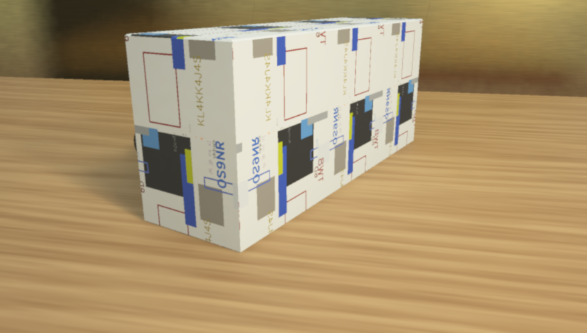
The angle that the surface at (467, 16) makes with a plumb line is 0 deg.
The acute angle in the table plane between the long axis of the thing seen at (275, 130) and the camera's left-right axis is 57 deg.
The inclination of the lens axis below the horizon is 19 deg.
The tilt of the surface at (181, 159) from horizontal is 90 deg.
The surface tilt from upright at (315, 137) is 0 deg.
